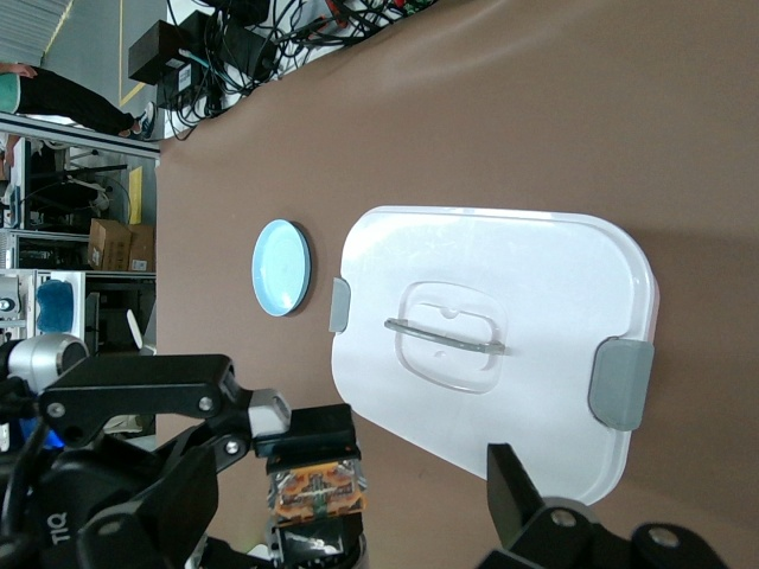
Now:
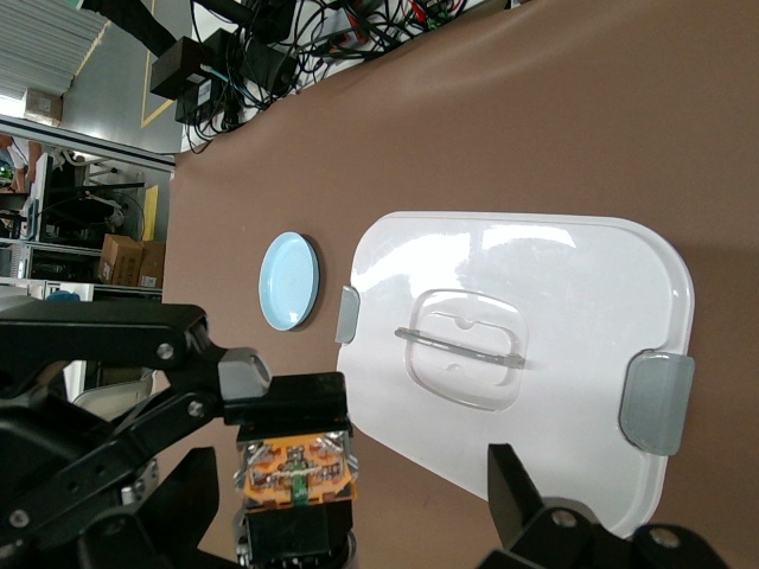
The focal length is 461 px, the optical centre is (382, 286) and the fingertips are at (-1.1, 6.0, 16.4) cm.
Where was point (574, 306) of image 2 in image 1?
[547, 297]
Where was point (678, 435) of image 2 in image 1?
[640, 412]
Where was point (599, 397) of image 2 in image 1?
[571, 380]
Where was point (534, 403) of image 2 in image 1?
[513, 386]
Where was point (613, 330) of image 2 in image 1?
[582, 319]
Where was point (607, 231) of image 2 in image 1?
[576, 228]
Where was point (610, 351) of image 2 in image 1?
[579, 338]
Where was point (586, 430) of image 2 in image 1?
[560, 410]
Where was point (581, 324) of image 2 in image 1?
[554, 313]
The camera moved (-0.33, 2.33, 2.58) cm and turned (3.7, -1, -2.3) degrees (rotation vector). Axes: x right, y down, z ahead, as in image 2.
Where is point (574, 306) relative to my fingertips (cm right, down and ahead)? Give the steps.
In image 1: (547, 297)
Lens distortion: small
Corrected for the turn = (547, 297) rotated by (-3.7, 1, 2.3) degrees = (556, 334)
Shift in y = 334 - 306 = 28 px
Pixels from centre = 334 - 286 = 48 px
Depth = (focal length × move down - pixels from centre × move ahead) / shift = (461 × 2.33 - 48 × 2.58) / 28 = (1074.13 - 123.84) / 28 = 950.29 / 28 = 33.9 cm
Right of the camera = (x - centre x) × depth / focal length = (574 - 382) × 33.9 / 461 = 14.1 cm
Down from the camera = (y - centre y) × depth / focal length = (306 - 286) × 33.9 / 461 = 1.5 cm
Offset = (right, down, depth) - fingertips = (14.1, 1.5, 33.9) - (-1.1, 6.0, 16.4) = (15.2, -4.5, 17.5) cm
Between the fingers? no
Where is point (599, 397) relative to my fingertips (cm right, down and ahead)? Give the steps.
In image 1: (571, 380)
Lens distortion: small
Corrected for the turn = (571, 380) rotated by (-3.7, 1, 2.3) degrees = (579, 420)
Shift in y = 420 - 397 = 23 px
Pixels from centre = 420 - 286 = 134 px
Depth = (focal length × move down - pixels from centre × move ahead) / shift = (461 × 2.33 - 134 × 2.58) / 23 = (1074.13 - 345.72) / 23 = 728.41 / 23 = 31.7 cm
Right of the camera ≈ 15.1 cm
Down from the camera ≈ 7.7 cm
Offset = (right, down, depth) - fingertips = (15.1, 7.7, 31.7) - (-1.1, 6.0, 16.4) = (16.2, 1.7, 15.3) cm
Between the fingers? no
